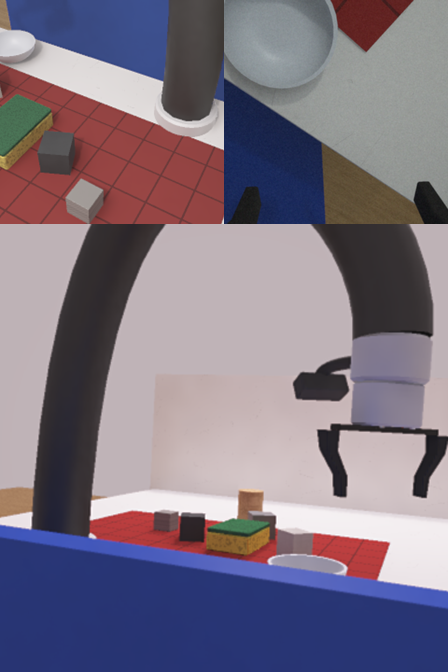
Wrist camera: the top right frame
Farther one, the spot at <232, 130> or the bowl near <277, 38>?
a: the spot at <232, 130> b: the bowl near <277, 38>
a
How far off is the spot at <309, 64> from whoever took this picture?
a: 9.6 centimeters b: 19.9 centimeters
b
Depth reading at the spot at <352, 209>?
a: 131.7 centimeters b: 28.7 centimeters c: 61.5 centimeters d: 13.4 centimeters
a
